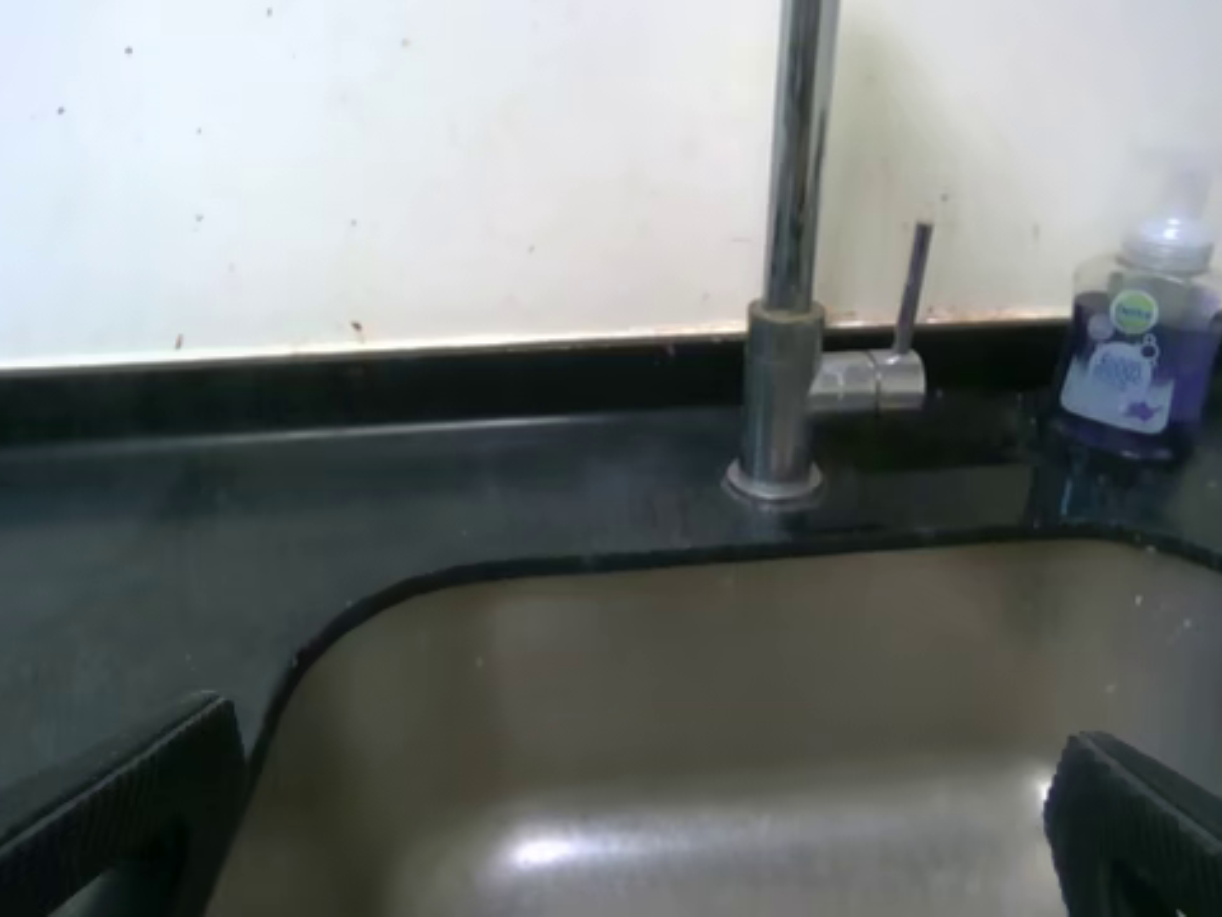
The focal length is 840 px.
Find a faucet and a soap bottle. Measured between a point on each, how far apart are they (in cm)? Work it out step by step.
Faucet: at (805, 383), depth ≈ 41.2 cm
Soap bottle: at (1154, 304), depth ≈ 44.4 cm
Difference in the image plane ≈ 19.9 cm
Depth difference = 44.4 - 41.2 = 3.2 cm
Total distance = √(difference in the image plane² + depth difference²) = √(19.9² + 3.2²) = 20.2 cm
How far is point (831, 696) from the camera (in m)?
0.444
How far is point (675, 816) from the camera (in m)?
0.446
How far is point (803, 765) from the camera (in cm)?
45.8
